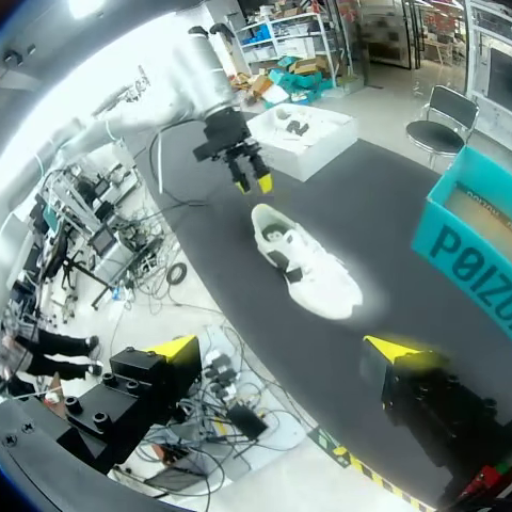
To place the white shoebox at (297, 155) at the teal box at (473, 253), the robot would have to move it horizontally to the right in the image.
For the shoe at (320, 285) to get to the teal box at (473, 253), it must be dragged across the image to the right.
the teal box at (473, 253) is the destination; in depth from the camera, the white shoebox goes closer
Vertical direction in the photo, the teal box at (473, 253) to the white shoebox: up.
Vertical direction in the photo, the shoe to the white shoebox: up.
